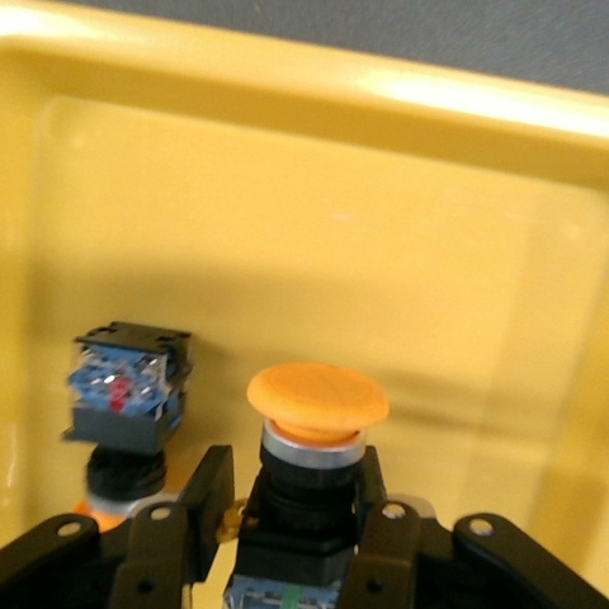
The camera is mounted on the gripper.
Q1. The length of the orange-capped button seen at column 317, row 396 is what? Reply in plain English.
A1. About 3.9 centimeters.

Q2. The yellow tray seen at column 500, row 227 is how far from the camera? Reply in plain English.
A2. About 18.1 centimeters from the camera.

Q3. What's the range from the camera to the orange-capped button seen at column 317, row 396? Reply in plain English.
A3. Around 13.3 centimeters.

